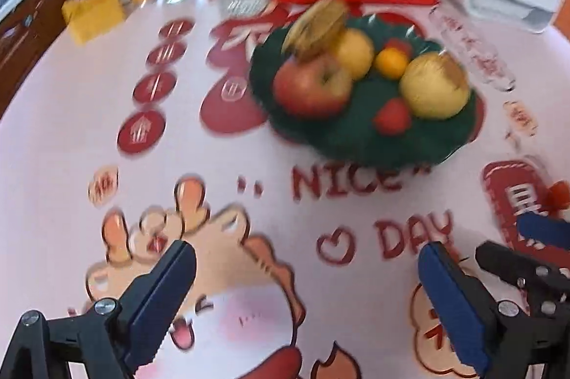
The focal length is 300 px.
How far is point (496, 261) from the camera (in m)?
0.14
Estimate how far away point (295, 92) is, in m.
0.23
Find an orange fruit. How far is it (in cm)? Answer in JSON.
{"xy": [391, 62], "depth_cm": 29.4}
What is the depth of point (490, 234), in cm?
22.0
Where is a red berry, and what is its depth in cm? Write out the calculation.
Location: (393, 120)
Edge pixels: (382, 107), (406, 131)
Size in the image = √((406 − 382)² + (131 − 107)²) = 34 px
Real size ≈ 2.9 cm
Depth = focal length × real size / size in the image = 300 × 2.9 / 34 = 25.6 cm
